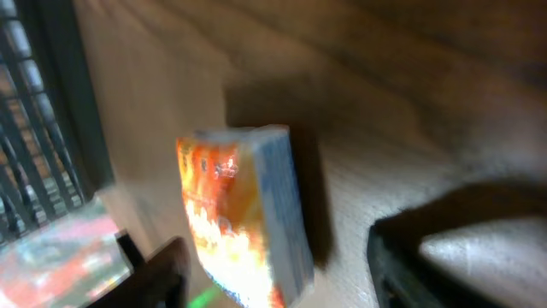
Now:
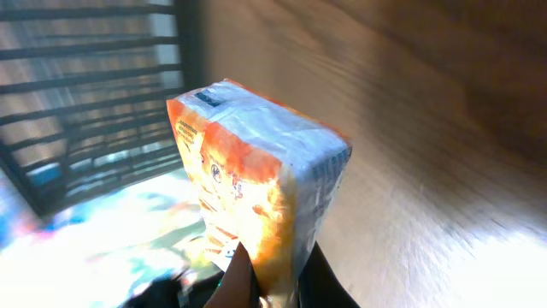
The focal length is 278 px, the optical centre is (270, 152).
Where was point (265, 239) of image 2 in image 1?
moved
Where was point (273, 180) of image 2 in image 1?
moved
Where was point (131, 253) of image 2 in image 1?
out of view
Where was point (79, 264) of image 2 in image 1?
out of view
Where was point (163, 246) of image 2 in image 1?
[67, 304]
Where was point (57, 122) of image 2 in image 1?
out of view
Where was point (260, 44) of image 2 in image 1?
[154, 57]
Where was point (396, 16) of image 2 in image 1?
[308, 19]
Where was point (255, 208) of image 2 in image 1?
moved
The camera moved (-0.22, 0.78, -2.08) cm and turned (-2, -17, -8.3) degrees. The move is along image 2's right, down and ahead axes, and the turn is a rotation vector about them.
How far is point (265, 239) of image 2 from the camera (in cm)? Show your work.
Same point in image 1: it moved, so can't triangulate
Estimated depth ≈ 6.1 cm
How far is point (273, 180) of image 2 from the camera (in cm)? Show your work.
Same point in image 1: it moved, so can't triangulate
Estimated depth ≈ 5.3 cm
